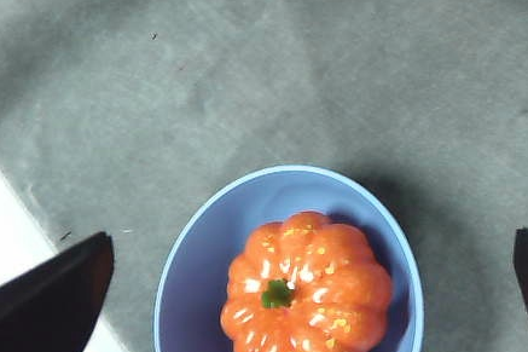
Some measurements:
**Question:** In the wrist camera image, what side-to-side and up-down translation aligns the tool tip with the orange pumpkin?
**Answer:** Left: 0.1 in / down: 3.5 in.

**Question:** Give the along-axis distance from the fingertip plane to the orange pumpkin.
**Answer:** 3.7 in.

